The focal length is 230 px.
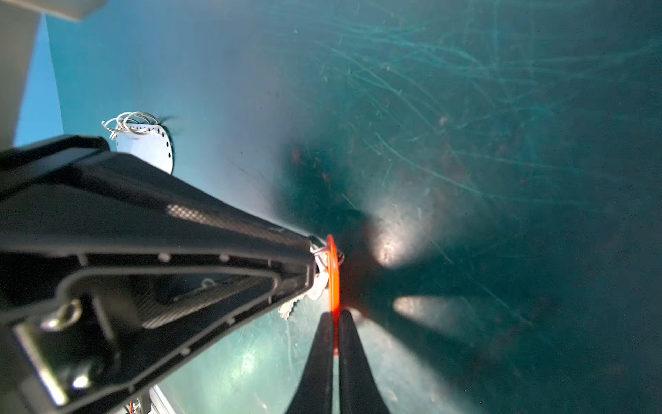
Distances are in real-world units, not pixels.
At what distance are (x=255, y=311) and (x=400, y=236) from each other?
0.195 feet

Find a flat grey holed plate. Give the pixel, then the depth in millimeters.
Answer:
(147, 150), 220 millimeters

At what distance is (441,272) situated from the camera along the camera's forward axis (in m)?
0.082

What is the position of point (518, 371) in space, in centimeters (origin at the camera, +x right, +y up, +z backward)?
(5.7, -5.3, -7.2)

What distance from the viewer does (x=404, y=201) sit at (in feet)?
0.284

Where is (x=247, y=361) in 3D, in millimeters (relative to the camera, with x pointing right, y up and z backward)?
(-62, -116, -165)

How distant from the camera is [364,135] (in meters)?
0.093

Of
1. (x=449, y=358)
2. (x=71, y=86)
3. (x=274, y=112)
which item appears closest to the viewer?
(x=449, y=358)

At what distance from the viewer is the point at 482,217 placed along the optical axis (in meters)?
0.073

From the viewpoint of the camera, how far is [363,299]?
101 millimetres

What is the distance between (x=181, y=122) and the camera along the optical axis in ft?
0.586

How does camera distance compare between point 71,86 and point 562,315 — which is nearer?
point 562,315

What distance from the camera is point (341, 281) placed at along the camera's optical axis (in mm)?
107

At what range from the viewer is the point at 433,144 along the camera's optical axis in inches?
3.09

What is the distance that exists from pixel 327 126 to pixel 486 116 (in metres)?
0.059

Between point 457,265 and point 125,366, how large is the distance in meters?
0.102

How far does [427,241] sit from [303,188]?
6.0cm

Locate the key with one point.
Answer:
(317, 288)

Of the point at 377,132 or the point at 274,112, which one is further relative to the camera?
the point at 274,112
